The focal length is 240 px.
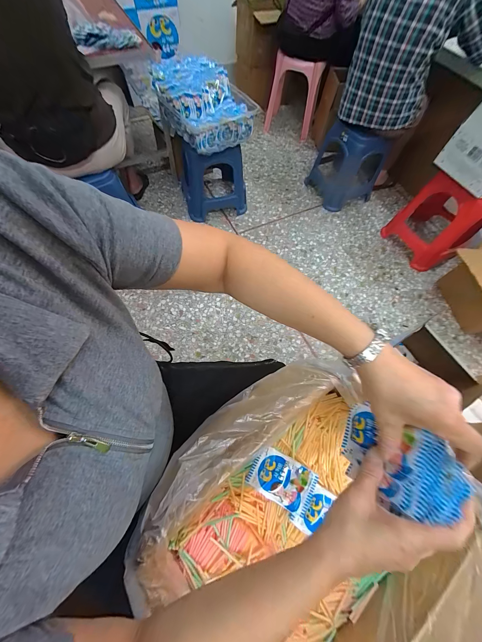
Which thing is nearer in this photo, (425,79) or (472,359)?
(425,79)

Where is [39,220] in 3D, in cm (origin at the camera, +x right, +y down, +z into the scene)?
(-14.2, -7.1, 16.7)

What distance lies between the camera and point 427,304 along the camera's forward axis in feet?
4.436

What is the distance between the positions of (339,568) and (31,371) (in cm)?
30.9

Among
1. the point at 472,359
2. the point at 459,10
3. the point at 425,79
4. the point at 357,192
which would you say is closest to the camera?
the point at 459,10

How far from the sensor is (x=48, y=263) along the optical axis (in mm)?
176

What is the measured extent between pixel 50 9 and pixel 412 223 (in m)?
1.976

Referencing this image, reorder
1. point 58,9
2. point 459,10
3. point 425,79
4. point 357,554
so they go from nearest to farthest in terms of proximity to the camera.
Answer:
point 357,554 < point 58,9 < point 459,10 < point 425,79

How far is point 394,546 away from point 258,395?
0.237 meters

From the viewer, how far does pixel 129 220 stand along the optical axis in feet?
0.722

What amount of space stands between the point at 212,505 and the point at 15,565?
29.3 cm

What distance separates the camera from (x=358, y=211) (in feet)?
5.295

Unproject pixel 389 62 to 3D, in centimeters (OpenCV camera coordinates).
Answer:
(63.2, -110.6, 101.7)

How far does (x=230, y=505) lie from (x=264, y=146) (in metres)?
2.311

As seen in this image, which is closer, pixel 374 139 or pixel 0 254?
pixel 0 254

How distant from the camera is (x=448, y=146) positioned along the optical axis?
1053 mm

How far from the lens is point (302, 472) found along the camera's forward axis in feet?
1.326

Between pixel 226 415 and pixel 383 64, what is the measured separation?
5.145 feet

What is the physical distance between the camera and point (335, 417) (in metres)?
0.449

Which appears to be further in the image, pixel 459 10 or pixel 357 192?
pixel 357 192

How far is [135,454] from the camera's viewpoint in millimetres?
239

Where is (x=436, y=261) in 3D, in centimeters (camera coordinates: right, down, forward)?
(112.9, -34.6, 137.3)

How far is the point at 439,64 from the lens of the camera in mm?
1158
